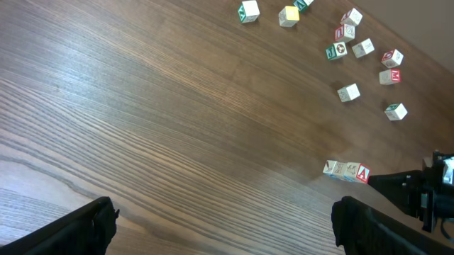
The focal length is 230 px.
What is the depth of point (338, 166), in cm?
46.9
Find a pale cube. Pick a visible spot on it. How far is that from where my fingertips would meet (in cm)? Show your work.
Where the fingertips would meet: pixel (224, 209), depth ≈ 9.5 cm
Pale cube: pixel (396, 112), depth ≈ 54.7 cm
Ahead = object depth - fingertip depth = 54.7 - 9.5 = 45.2 cm
Right of the fingertips ≈ 40.6 cm
Down from the fingertips ≈ -7.2 cm
Straight-line distance = sqrt(ahead^2 + right^2 + down^2) = sqrt(45.2^2 + 40.6^2 + (-7.2)^2) = 61.2 cm
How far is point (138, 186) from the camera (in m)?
0.398
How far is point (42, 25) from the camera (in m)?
0.376
